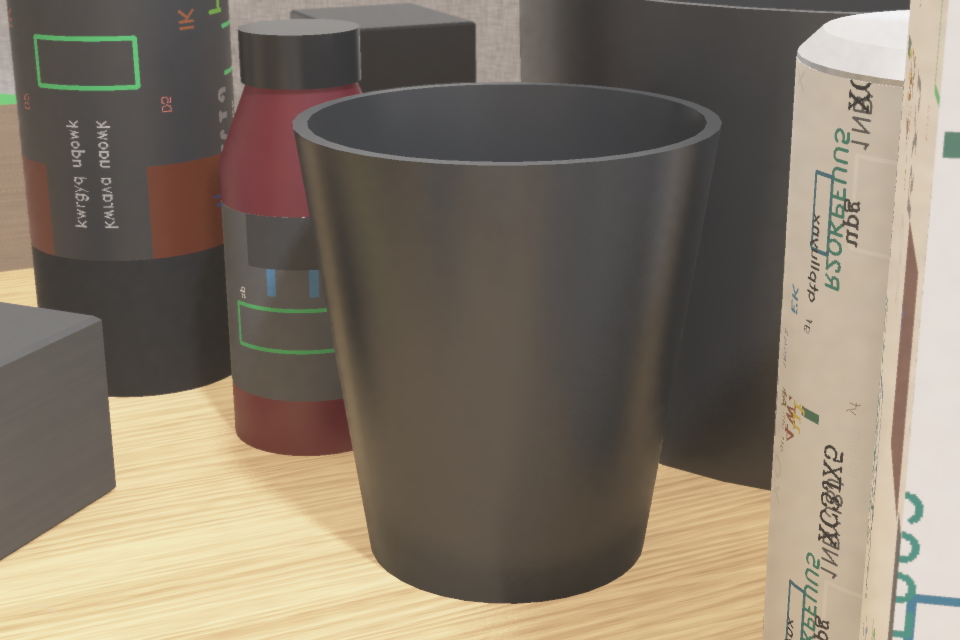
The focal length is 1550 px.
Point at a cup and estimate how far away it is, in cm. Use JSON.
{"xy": [507, 319], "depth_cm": 29.4}
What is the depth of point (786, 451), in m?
0.27
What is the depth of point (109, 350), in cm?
43.3
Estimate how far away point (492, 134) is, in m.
0.36
